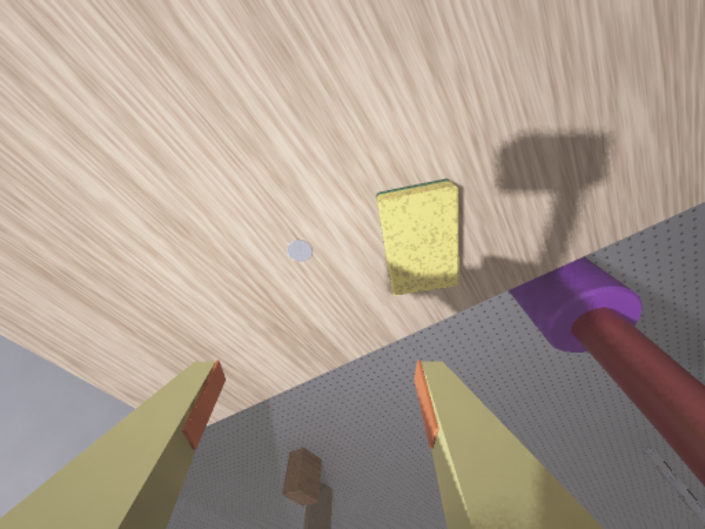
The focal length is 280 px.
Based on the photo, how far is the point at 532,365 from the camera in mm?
1295

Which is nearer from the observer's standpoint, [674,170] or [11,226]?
[674,170]

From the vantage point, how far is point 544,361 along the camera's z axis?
1.281 m

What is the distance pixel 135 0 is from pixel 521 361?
1550mm

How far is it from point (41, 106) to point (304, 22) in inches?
7.82

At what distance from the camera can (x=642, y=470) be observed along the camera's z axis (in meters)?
1.828

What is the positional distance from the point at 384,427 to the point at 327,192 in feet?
5.432

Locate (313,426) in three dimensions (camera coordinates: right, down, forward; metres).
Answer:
(-0.217, 0.894, 1.556)

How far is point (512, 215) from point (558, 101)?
0.284ft

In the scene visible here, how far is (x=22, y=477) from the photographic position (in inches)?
14.97

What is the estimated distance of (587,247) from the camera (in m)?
0.262

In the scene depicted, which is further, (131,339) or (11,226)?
(131,339)

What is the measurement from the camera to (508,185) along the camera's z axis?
0.232 meters

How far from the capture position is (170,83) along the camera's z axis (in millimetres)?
195

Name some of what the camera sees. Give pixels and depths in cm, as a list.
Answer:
- sponge (420, 236): 22.9 cm
- coin (299, 250): 26.1 cm

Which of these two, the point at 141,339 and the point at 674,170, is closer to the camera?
the point at 674,170

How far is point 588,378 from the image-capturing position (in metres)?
1.342

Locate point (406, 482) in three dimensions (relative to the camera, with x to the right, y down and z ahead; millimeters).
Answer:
(371, 1488, 1919)
